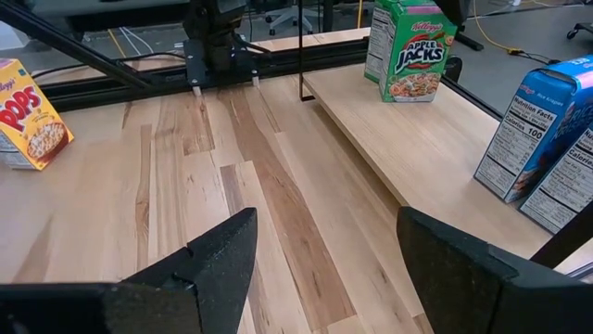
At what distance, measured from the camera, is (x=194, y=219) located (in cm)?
34.0

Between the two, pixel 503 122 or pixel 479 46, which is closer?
pixel 503 122

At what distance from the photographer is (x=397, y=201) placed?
358 millimetres

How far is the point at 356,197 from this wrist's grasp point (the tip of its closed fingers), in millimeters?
261

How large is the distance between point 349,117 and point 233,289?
0.351 metres

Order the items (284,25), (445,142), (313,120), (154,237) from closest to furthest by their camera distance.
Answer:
(154,237)
(445,142)
(313,120)
(284,25)

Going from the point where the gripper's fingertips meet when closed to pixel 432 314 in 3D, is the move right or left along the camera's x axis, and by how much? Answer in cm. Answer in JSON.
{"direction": "right", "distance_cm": 2.5}

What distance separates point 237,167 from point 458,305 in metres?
0.354

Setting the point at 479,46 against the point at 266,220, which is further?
the point at 479,46

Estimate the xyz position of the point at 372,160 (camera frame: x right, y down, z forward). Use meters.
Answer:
(0.080, -0.007, 0.345)

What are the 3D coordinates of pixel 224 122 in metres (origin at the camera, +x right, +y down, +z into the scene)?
(-0.124, -0.068, 0.475)

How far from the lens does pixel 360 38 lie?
690 millimetres

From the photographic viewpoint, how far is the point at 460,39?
293.2cm

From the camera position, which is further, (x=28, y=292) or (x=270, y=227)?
(x=270, y=227)

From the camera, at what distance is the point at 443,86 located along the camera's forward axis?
0.466 metres

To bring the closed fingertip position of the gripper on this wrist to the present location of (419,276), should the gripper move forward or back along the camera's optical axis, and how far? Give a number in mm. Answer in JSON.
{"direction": "back", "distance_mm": 20}

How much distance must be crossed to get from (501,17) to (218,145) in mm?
4192

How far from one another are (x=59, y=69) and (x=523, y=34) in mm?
3836

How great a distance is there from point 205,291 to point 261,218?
11.11 inches

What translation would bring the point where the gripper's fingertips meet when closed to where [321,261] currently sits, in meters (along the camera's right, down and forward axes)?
(0.008, 0.077, 0.193)

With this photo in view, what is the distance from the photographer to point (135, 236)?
0.323m

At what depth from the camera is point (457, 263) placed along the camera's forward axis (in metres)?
0.071

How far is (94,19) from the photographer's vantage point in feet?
2.403

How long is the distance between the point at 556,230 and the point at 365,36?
1.842 feet

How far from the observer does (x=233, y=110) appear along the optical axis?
19.65 inches

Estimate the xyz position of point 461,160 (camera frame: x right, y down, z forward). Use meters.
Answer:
(0.182, -0.006, 0.343)

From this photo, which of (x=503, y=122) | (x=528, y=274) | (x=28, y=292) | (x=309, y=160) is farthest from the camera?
(x=309, y=160)
